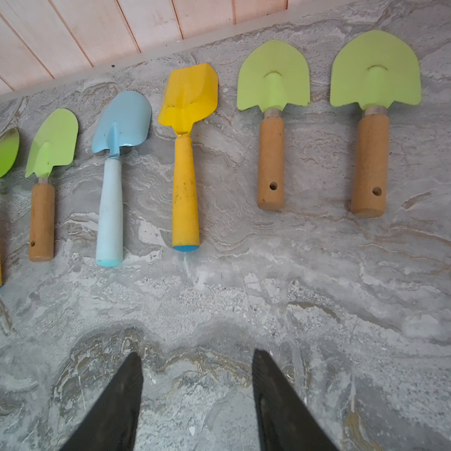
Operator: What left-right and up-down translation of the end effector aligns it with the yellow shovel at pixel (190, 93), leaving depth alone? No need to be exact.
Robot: left by 0 in and up by 3 in
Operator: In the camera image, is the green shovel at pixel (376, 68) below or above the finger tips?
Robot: above
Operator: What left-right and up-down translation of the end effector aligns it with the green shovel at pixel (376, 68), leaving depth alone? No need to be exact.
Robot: right by 6 in and up by 4 in
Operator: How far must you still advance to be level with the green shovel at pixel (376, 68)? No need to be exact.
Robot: around 8 in
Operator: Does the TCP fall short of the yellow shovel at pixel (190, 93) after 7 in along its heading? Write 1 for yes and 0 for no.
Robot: 1
